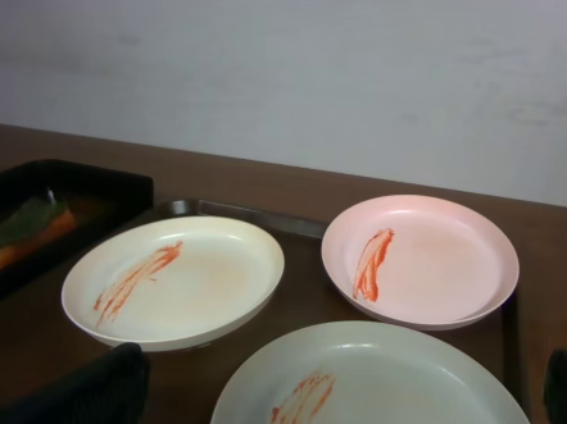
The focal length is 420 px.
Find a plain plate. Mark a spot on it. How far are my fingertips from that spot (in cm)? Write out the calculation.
Where the fingertips would meet: at (343, 366), depth ≈ 9.5 cm
Plain plate: at (420, 259), depth ≈ 42.5 cm
Ahead = object depth − fingertip depth = 42.5 − 9.5 = 33.0 cm
Right of the fingertips ≈ 7.8 cm
Down from the fingertips ≈ 1.2 cm
Straight-line distance = √(ahead² + right² + down²) = √(33.0² + 7.8² + 1.2²) = 33.9 cm
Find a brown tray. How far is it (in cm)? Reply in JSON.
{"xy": [191, 373], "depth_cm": 30.1}
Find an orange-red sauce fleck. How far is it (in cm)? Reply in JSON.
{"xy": [140, 272], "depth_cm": 40.0}
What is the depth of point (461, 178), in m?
0.600
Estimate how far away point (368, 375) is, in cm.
29.9
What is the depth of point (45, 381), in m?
0.292
